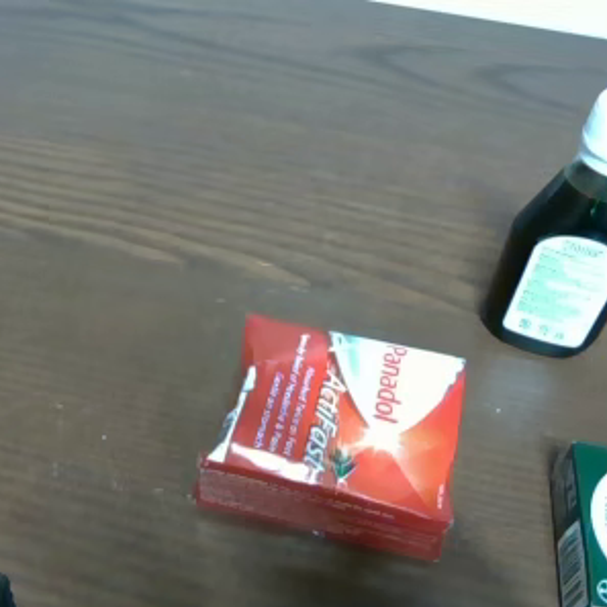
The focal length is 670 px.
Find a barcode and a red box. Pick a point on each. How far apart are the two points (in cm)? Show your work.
Barcode: at (571, 571), depth: about 22.0 cm
Red box: at (332, 460), depth: about 21.7 cm
Difference across the image: about 8.8 cm
Depth difference = 22.0 - 21.7 = 0.3 cm
Straight-line distance = sqrt(difference across the image^2 + depth difference^2) = sqrt(8.8^2 + 0.3^2) = 8.8 cm
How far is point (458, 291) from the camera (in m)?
0.321
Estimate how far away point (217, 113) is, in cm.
40.6
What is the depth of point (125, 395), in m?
0.264
